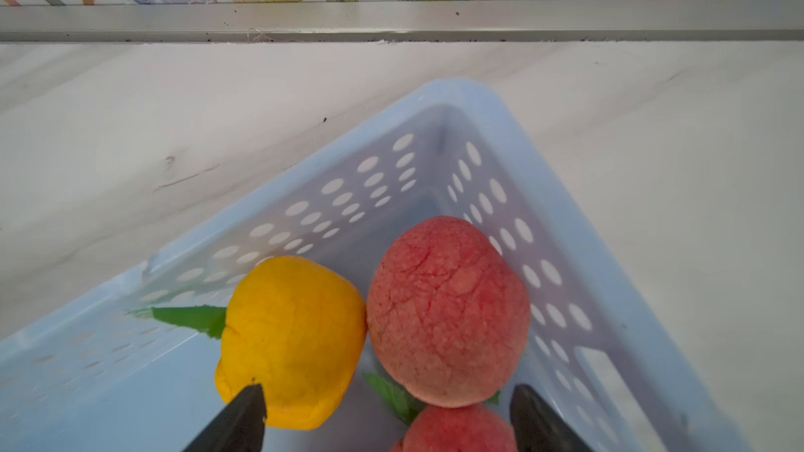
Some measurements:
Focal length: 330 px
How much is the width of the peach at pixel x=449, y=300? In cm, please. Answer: 5 centimeters
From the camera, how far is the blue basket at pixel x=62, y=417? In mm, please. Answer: 170 millimeters
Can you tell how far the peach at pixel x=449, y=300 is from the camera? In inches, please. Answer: 4 inches
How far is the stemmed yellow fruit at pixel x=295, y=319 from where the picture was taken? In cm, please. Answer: 11 centimeters
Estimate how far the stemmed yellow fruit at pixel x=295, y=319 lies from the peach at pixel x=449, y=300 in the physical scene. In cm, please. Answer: 5 centimeters
